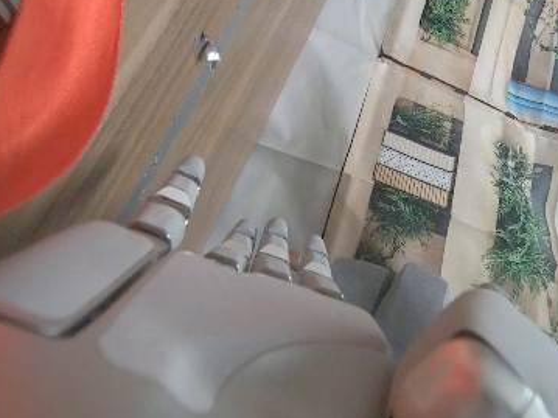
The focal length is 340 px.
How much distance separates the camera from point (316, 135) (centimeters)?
Its depth is about 53.5 centimeters.
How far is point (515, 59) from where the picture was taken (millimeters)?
Depth: 610 millimeters.
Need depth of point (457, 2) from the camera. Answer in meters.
The camera is 0.616 meters from point (457, 2).
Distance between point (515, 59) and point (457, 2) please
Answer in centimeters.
15.6 centimeters or so.
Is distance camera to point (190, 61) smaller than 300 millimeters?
yes
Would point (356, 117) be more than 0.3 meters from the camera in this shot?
yes
